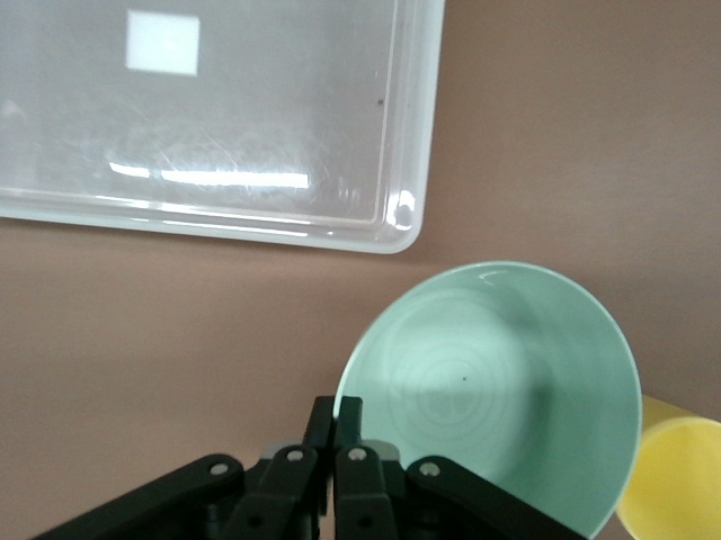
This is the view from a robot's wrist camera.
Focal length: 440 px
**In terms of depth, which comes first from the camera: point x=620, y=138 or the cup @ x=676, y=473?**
cup @ x=676, y=473

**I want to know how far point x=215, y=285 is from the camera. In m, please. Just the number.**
0.291

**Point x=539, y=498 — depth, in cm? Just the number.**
18.2

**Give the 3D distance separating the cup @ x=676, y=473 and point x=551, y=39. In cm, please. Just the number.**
27.5

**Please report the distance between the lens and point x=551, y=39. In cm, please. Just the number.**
28.2

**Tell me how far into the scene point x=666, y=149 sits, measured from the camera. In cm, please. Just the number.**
28.9

